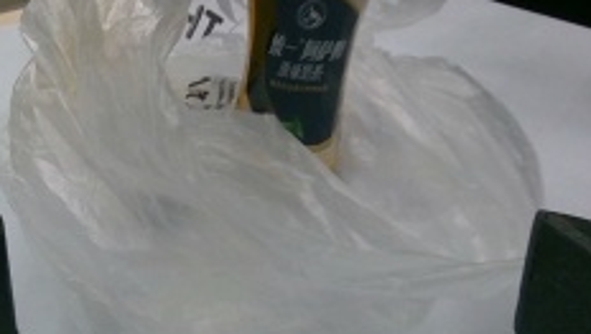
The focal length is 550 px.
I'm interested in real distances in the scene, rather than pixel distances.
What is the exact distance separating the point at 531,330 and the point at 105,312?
0.152m

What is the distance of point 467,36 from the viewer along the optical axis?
522 millimetres

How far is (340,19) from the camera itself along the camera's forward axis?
252 millimetres

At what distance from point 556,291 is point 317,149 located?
202mm

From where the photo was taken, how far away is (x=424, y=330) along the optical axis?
0.240 meters

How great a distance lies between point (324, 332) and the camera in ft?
0.722

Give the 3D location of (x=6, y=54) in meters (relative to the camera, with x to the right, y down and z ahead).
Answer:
(-0.214, -0.084, 0.388)

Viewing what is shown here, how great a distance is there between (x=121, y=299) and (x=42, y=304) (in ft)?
0.149

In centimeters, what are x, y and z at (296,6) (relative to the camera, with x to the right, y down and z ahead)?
(0.0, -6.9, 24.5)

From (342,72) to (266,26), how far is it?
44mm

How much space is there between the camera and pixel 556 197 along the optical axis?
335 mm

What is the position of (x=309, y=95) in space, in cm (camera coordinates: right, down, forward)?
(0.6, -3.4, 27.3)

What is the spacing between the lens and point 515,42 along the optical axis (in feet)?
1.722

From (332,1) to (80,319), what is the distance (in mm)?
168

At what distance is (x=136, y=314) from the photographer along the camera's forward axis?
7.73 inches

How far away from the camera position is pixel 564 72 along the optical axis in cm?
48.2

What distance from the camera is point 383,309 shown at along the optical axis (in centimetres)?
23.3
